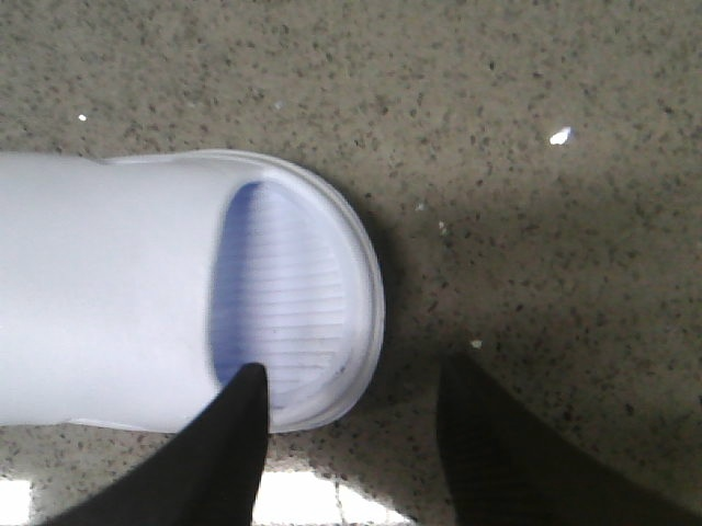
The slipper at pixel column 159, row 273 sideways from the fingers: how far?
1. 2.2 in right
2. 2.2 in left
2. 2.2 in left
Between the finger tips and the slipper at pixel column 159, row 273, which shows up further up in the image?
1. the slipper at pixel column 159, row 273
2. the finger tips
1. the slipper at pixel column 159, row 273
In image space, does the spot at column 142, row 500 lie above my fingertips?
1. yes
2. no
2. no
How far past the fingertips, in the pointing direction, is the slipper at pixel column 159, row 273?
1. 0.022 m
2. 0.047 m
2. 0.047 m
